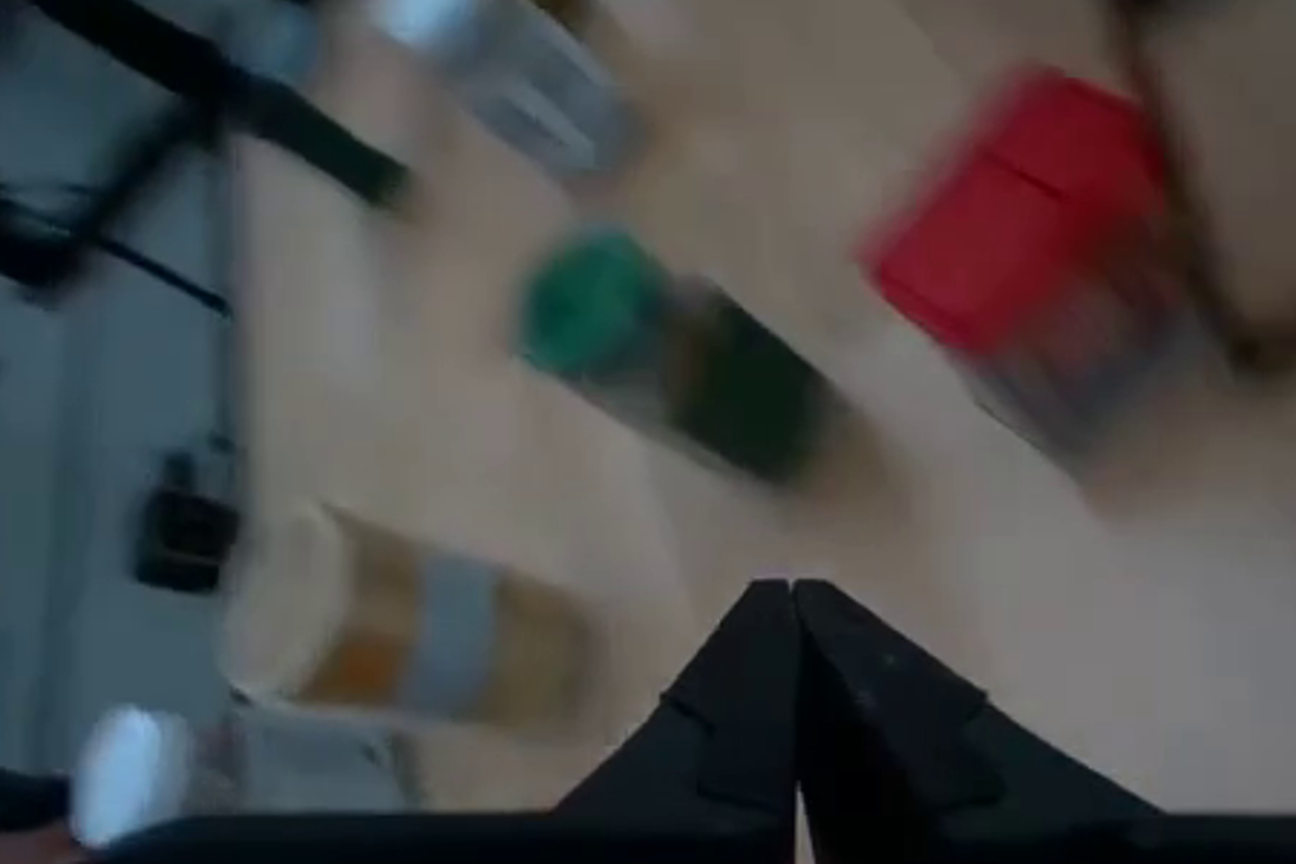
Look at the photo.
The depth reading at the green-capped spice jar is two hundred fifty-two millimetres.
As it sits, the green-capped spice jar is one hundred seven millimetres tall.
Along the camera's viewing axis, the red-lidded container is two hundred three millimetres out.
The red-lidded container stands eighty-two millimetres high.
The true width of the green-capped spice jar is forty-five millimetres.
